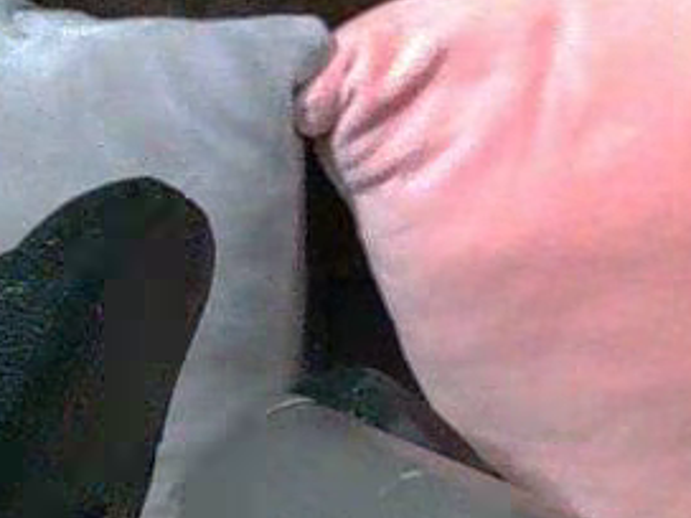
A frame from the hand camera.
point x=453, y=31 observed depth - 0.317 m
lens-to-point x=24, y=1 distance - 0.341 m
farther from viewpoint point x=143, y=214 vs point x=438, y=171 - Point x=438, y=171
point x=6, y=123 camera range - 0.318 m
point x=552, y=399 vs point x=24, y=440 depth delta - 0.289 m
3D distance between point x=24, y=440 and point x=552, y=399 - 0.305 m
est. distance point x=24, y=1 to point x=438, y=171 - 0.147 m
